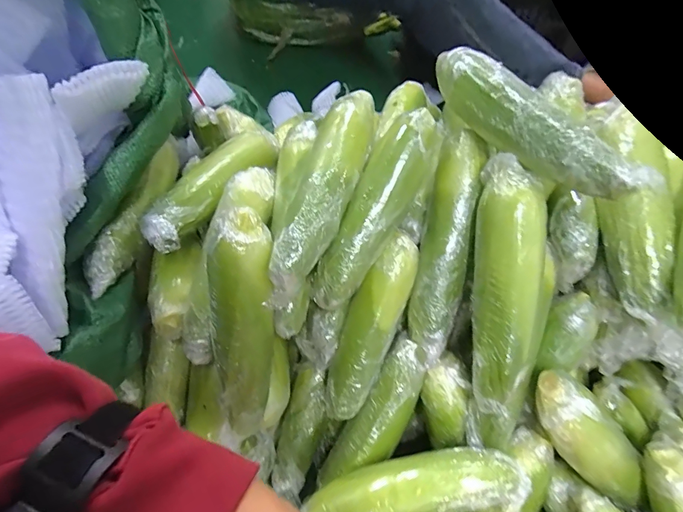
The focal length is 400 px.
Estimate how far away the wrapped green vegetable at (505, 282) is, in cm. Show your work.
Opposite edges: (500, 151), (500, 449)
Real size ≈ 26.8 cm
Apparent size = 449 - 151 = 298 px
Distance from the camera = focal length · real size / apparent size = 400 · 26.8 / 298 = 36.0 cm
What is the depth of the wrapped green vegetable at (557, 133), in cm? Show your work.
Opposite edges: (438, 57), (629, 192)
Real size ≈ 20.8 cm
Apparent size = √((629 - 438)² + (192 - 57)²) = 234 px
Distance from the camera = focal length · real size / apparent size = 400 · 20.8 / 234 = 35.6 cm
